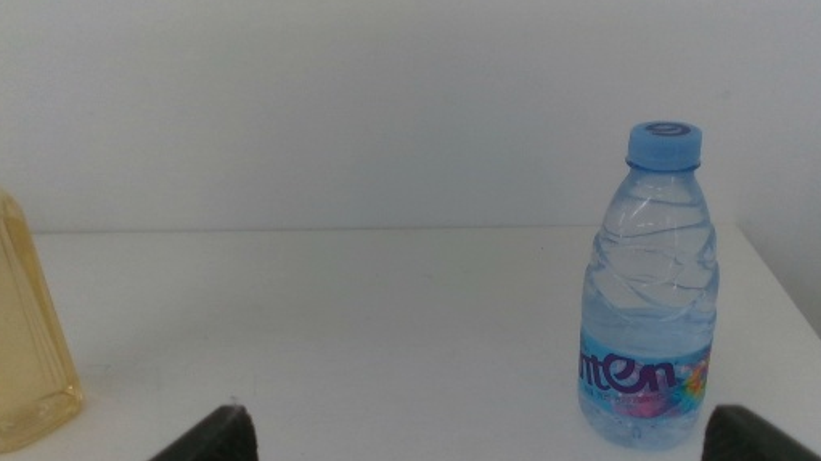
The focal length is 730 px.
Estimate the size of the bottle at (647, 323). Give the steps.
True span ≈ 16.3 cm
Edge pixels: (640, 447), (659, 123)
Apparent span = √((659 − 640)² + (447 − 123)²) = 325 px
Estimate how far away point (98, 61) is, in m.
0.588
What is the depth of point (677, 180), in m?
0.319
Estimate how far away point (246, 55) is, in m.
0.581
